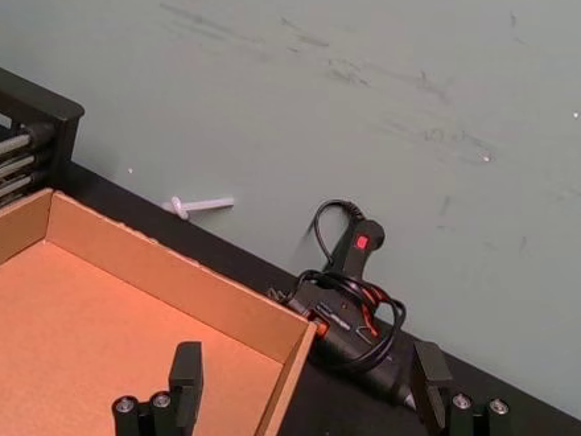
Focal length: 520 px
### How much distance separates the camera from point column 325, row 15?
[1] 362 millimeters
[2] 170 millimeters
[1]

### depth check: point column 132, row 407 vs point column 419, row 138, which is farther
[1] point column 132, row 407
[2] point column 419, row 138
[2]

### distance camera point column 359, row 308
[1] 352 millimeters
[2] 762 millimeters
[1]

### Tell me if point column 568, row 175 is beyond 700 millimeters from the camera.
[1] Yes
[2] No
[2]

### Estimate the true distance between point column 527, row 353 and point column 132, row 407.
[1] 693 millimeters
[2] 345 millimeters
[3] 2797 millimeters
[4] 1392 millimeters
[2]

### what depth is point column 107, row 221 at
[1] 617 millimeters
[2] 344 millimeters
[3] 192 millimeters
[2]

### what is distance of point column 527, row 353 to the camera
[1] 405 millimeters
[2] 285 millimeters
[1]

